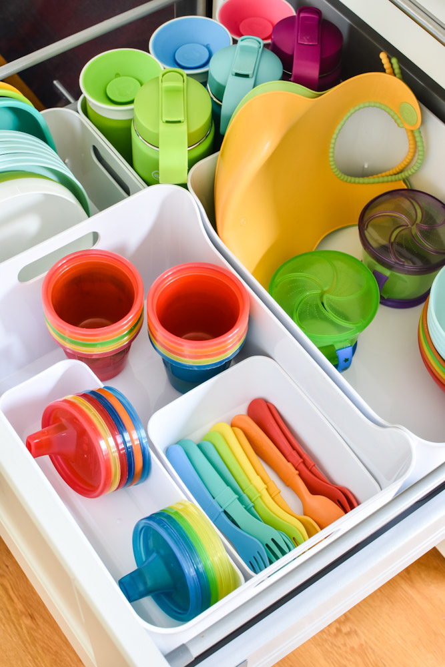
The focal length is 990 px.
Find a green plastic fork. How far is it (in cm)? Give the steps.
Pixel: (235, 505)
Edges: (179, 441), (281, 555)
Size in the image = sqrt((281 - 179)**2 + (555 - 441)**2) = 153 px
True size ~ 12.7 cm
Depth = focal length * true size / size in the image = 990 * 12.7 / 153 = 82.2 cm
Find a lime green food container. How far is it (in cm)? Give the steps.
Pixel: (327, 299)
Edges: (298, 255), (355, 346)
Size in the image = sqrt((355 - 298)**2 + (346 - 255)**2) = 107 px
True size ~ 9.7 cm
Depth = focal length * true size / size in the image = 990 * 9.7 / 107 = 89.7 cm
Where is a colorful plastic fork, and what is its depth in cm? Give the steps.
Pixel: (217, 513)
Edges: (168, 447), (263, 569)
Size in the image = sqrt((263 - 168)**2 + (569 - 447)**2) = 155 px
True size ~ 12.6 cm
Depth = focal length * true size / size in the image = 990 * 12.6 / 155 = 80.5 cm
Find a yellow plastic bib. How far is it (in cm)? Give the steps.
Pixel: (299, 170)
Edges: (225, 244), (393, 76)
Size in the image = sqrt((393 - 225)**2 + (244 - 76)**2) = 238 px
True size ~ 21.9 cm
Depth = focal length * true size / size in the image = 990 * 21.9 / 238 = 91.1 cm
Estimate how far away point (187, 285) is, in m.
0.858
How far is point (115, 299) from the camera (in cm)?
87.8
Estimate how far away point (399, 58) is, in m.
0.902
